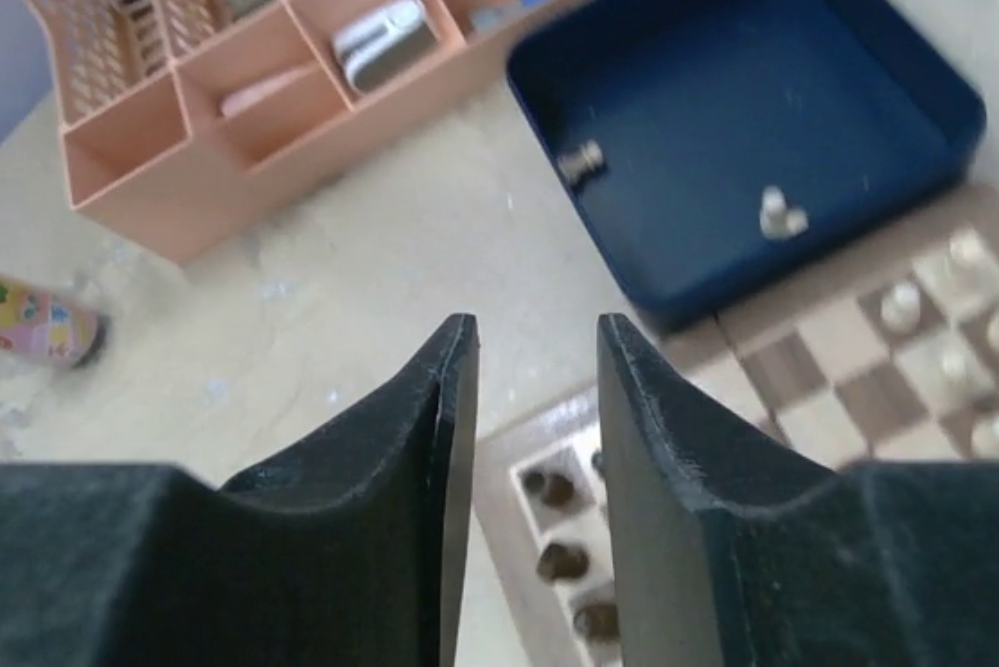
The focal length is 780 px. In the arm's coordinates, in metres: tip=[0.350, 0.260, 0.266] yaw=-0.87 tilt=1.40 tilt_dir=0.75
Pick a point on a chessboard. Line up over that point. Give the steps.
Chessboard: at (935, 347)
Where the gripper would land: (699, 525)
Error right in the image ~ 0.112 m
Error up in the image ~ 0.064 m
Image right, in the arm's axes = (cos(yaw), sin(yaw)) = (cos(-0.87), sin(-0.87)) = (0.645, -0.764)
Image up, in the arm's axes = (-sin(yaw), cos(yaw)) = (0.764, 0.645)
Move = error right * image right + error up * image up = 0.112 * (0.645, -0.764) + 0.064 * (0.764, 0.645) = (0.121, -0.044) m
New position = tip + move = (0.350, 0.260) + (0.121, -0.044) = (0.471, 0.216) m
Length of the move = sqrt(0.121**2 + (-0.044)**2) = 0.129 m
Lined up before moving (within 0.02 m)? 0.129 >= 0.02, so no
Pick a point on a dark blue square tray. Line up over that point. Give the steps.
Dark blue square tray: at (744, 74)
Where the gripper would land: (699, 525)
Error right in the image ~ 0.050 m
Error up in the image ~ 0.244 m
Image right, in the arm's axes = (cos(yaw), sin(yaw)) = (cos(-0.87), sin(-0.87)) = (0.645, -0.764)
Image up, in the arm's axes = (-sin(yaw), cos(yaw)) = (0.764, 0.645)
Move = error right * image right + error up * image up = 0.050 * (0.645, -0.764) + 0.244 * (0.764, 0.645) = (0.219, 0.119) m
New position = tip + move = (0.350, 0.260) + (0.219, 0.119) = (0.569, 0.379) m
Length of the move = sqrt(0.219**2 + 0.119**2) = 0.249 m
Lined up before moving (within 0.02 m)? 0.249 >= 0.02, so no
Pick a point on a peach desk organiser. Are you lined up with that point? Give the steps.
Peach desk organiser: at (178, 173)
Where the gripper would land: (699, 525)
Error right in the image ~ -0.273 m
Error up in the image ~ 0.196 m
Image right, in the arm's axes = (cos(yaw), sin(yaw)) = (cos(-0.87), sin(-0.87)) = (0.645, -0.764)
Image up, in the arm's axes = (-sin(yaw), cos(yaw)) = (0.764, 0.645)
Move = error right * image right + error up * image up = -0.273 * (0.645, -0.764) + 0.196 * (0.764, 0.645) = (-0.026, 0.335) m
New position = tip + move = (0.350, 0.260) + (-0.026, 0.335) = (0.324, 0.595) m
Length of the move = sqrt((-0.026)**2 + 0.335**2) = 0.336 m
Lined up (within 0.02 m)? 0.336 >= 0.02, so no
